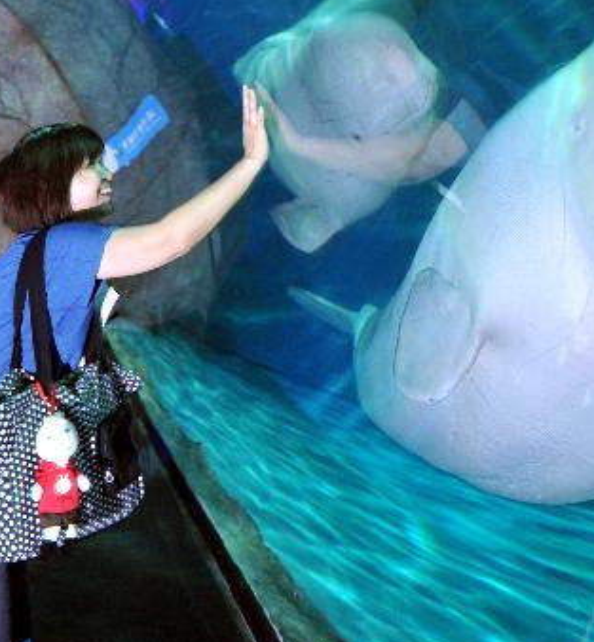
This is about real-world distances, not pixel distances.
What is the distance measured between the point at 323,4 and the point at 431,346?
162 centimetres

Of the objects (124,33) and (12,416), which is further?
(124,33)

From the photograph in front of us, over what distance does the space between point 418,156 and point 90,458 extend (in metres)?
1.12

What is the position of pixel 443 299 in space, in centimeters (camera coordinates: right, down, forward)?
(39, -6, 275)

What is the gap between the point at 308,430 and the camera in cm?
462

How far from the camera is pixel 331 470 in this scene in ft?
14.5

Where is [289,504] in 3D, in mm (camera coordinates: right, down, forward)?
(-27, 768, 4514)

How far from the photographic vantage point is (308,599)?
11.5 ft

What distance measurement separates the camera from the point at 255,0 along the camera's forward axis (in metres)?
4.73

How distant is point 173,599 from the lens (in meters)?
3.82

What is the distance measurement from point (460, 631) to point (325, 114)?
175 cm

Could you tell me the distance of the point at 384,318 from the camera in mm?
3284

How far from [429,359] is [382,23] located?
1.05 metres

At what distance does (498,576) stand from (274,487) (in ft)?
6.91

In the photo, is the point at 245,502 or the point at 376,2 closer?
the point at 376,2

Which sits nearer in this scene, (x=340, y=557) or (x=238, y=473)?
(x=340, y=557)

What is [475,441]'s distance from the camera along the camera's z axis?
282 centimetres

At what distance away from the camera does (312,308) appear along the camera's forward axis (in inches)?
164

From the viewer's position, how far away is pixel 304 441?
469cm

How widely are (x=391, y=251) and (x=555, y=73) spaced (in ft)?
3.75

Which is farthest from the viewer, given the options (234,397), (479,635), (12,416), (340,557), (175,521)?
(234,397)

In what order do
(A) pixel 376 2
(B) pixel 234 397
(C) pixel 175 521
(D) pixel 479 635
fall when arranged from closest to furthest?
(D) pixel 479 635 < (A) pixel 376 2 < (C) pixel 175 521 < (B) pixel 234 397

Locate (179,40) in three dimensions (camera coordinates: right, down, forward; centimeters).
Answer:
(-80, -191, 710)
